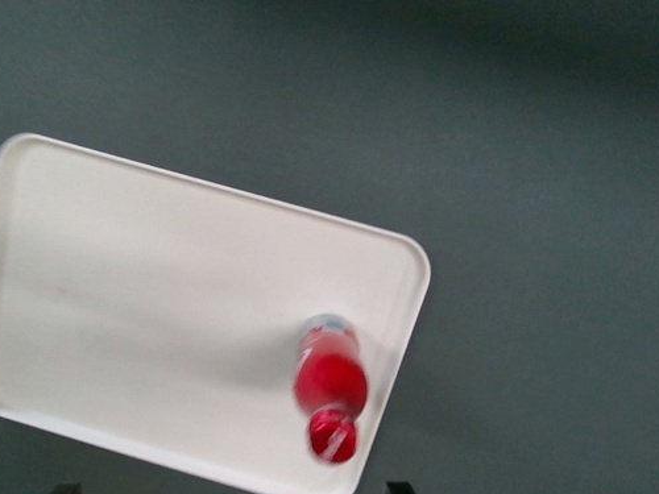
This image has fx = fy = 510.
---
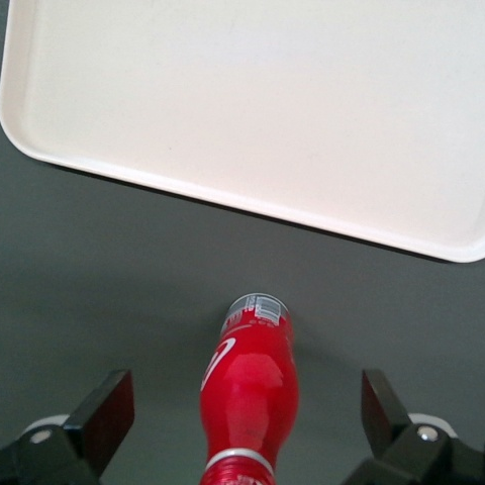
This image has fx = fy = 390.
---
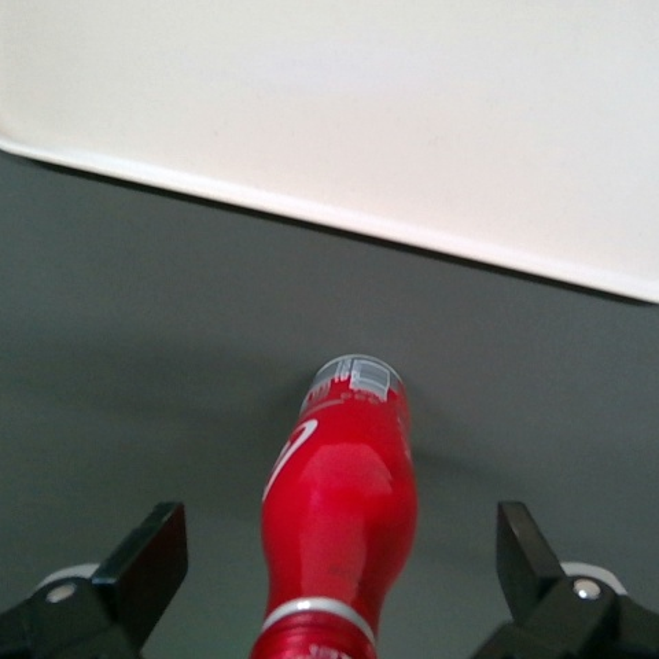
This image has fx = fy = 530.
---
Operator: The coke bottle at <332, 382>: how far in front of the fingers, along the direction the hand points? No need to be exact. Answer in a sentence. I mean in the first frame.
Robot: For the fingertips to be even with the coke bottle at <332, 382>, the arm must advance 0.17m.
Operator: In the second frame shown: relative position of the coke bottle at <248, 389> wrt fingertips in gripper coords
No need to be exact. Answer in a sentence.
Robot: Getting the fingertips onto the coke bottle at <248, 389> requires moving 0.00m to the right, 0.02m down and 0.03m forward.
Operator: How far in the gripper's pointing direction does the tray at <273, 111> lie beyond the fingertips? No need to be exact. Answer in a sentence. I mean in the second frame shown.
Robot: Depth-wise, along the approach, the tray at <273, 111> lies in front of the fingers by 0.14m.
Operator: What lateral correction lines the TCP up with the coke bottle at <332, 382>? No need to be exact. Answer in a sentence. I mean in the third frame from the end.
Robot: To line the gripper up with the coke bottle at <332, 382>, it needs to move 0.05m to the right.
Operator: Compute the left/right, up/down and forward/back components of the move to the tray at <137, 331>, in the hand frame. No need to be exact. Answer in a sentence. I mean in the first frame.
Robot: Relative to the jaws and in their own frame, the tray at <137, 331> is 0.10m to the left, 0.00m up and 0.31m forward.
